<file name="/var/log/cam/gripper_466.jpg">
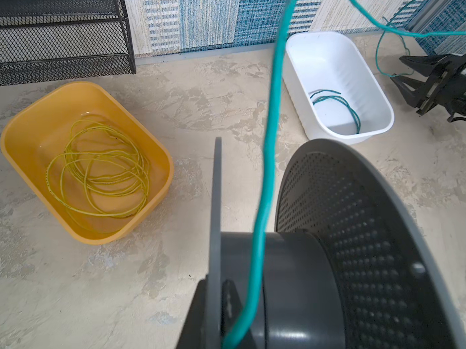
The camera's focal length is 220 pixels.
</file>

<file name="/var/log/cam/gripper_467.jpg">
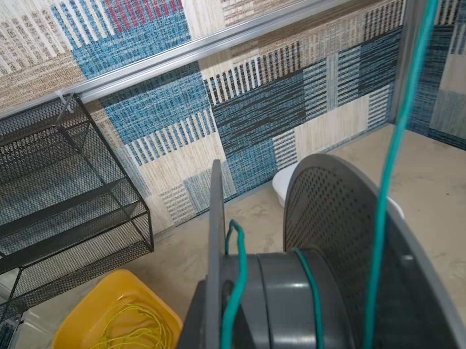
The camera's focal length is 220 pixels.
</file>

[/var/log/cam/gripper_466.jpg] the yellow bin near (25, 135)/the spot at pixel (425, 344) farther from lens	the yellow bin near (25, 135)
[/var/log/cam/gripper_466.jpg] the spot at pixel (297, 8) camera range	20.8 inches
